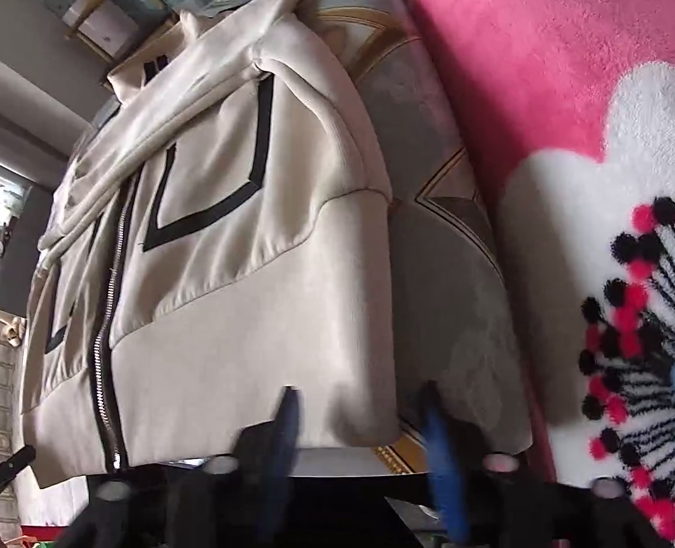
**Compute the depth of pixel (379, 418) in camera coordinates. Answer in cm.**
11.8 cm

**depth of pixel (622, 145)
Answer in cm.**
10.1 cm

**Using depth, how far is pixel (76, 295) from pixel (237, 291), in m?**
0.241 m

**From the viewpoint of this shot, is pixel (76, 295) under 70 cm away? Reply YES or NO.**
YES

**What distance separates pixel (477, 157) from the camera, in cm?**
17.4 cm

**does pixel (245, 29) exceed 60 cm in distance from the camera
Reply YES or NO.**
NO

